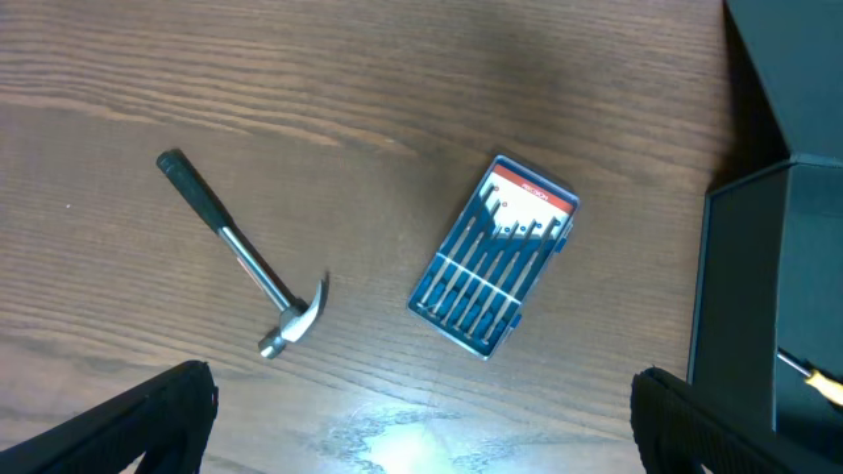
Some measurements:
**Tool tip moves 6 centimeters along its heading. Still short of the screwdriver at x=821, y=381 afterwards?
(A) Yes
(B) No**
A

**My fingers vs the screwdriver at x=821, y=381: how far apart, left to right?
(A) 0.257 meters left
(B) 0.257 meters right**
B

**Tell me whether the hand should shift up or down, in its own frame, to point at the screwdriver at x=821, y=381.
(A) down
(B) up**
A

